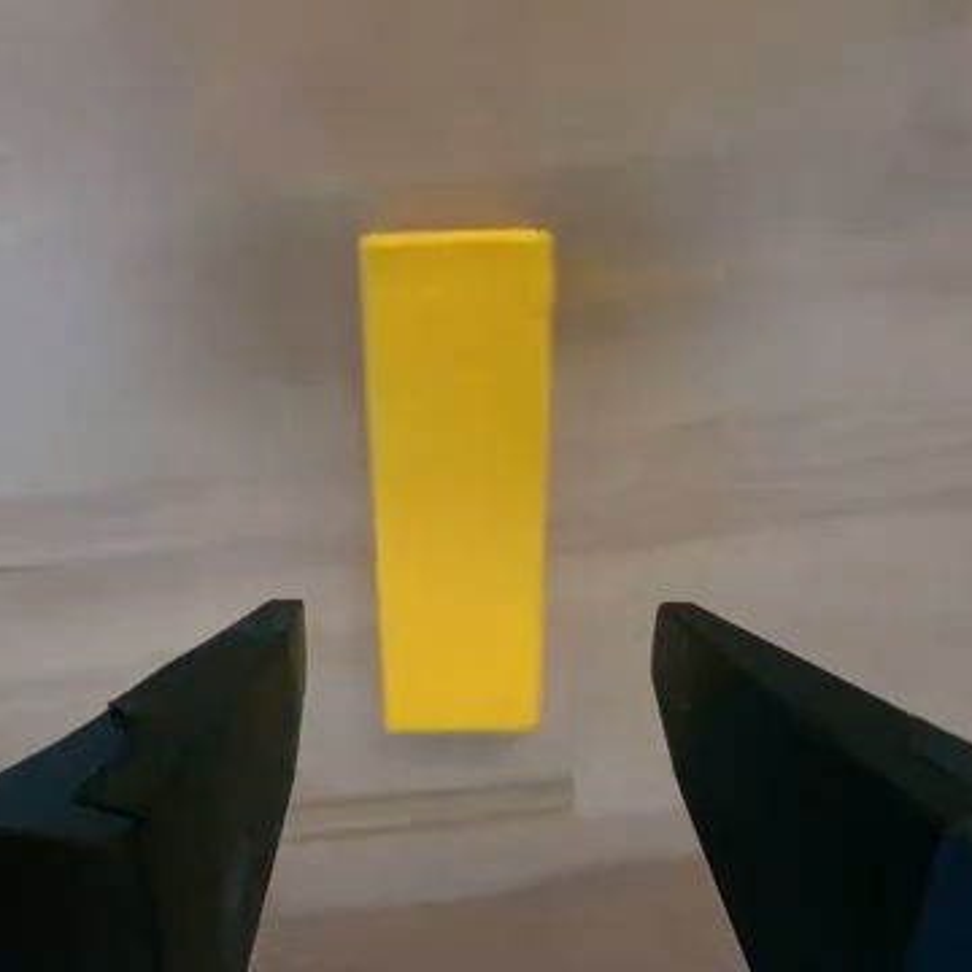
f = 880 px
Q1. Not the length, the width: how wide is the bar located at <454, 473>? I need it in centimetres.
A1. Approx. 2.9 cm

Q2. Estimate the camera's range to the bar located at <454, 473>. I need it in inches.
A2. Approx. 5.6 in

